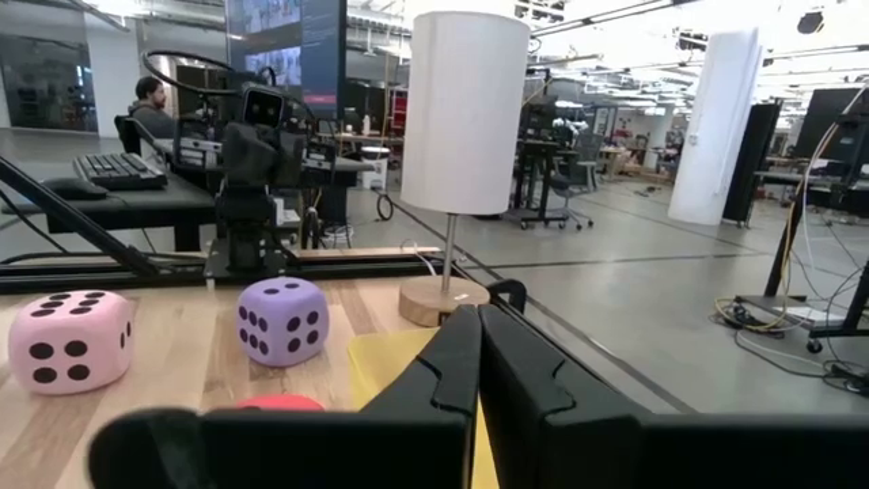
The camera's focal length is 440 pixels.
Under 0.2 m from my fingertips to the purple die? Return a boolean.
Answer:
false
